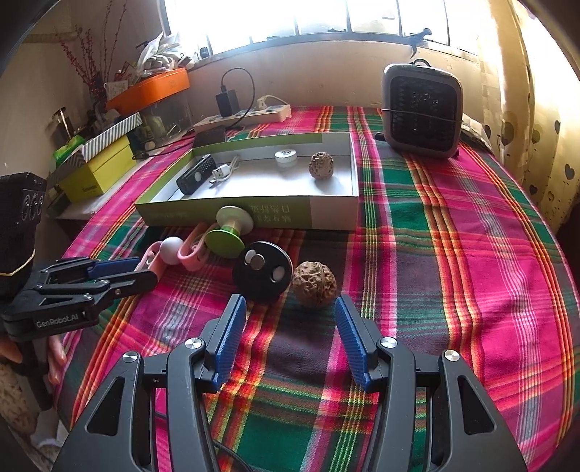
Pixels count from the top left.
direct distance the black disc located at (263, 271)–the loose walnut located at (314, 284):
1.4 inches
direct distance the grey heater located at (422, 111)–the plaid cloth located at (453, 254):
7.8 inches
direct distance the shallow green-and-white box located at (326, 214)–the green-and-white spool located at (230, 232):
3.0 inches
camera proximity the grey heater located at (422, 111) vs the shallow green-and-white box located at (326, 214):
the shallow green-and-white box
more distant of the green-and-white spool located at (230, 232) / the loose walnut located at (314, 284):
the green-and-white spool
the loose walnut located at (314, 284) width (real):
1.1 inches
